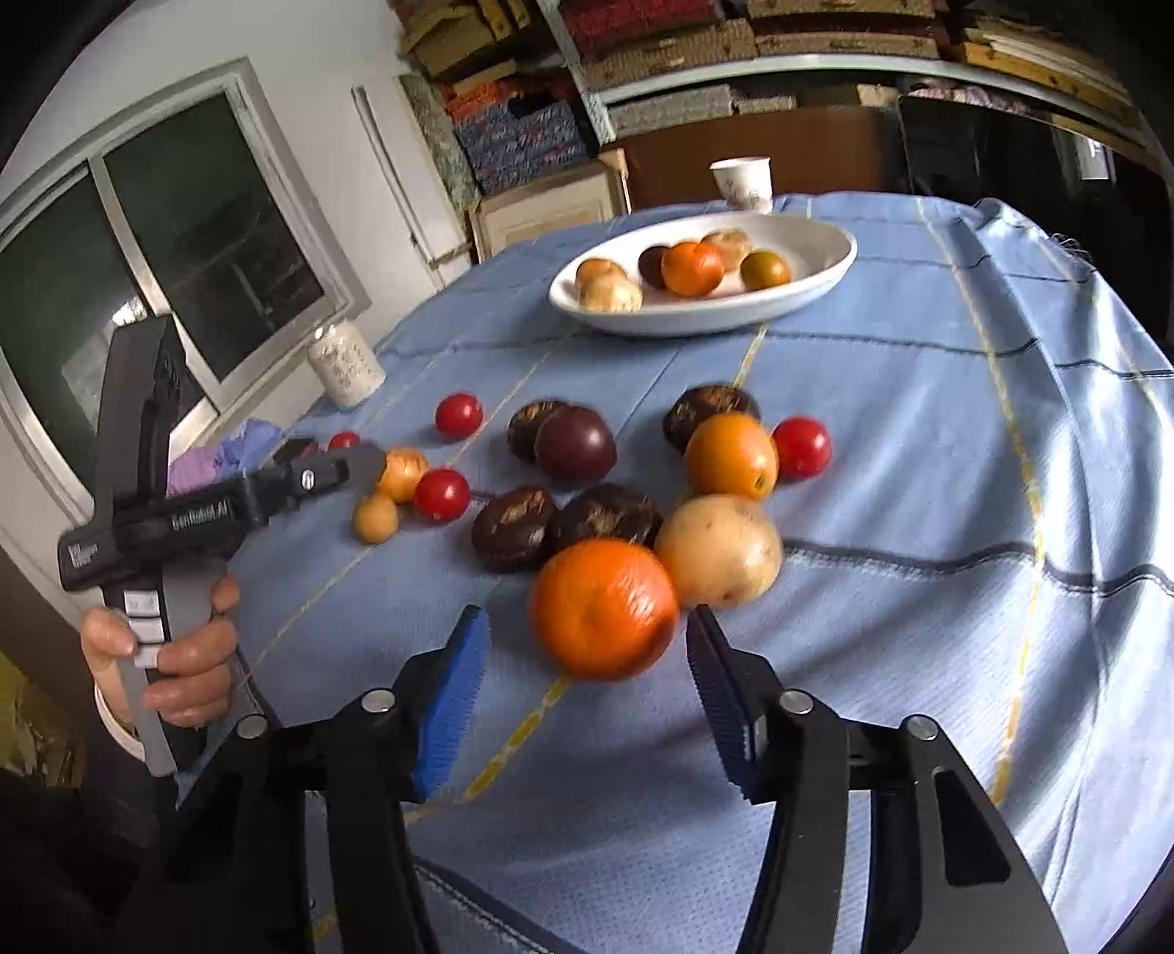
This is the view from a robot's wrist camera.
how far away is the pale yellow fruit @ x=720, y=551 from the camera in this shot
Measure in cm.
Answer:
roughly 13.7 centimetres
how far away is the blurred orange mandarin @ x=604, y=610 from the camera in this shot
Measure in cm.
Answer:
roughly 12.2 centimetres
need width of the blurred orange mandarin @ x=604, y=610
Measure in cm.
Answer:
roughly 4.3 centimetres
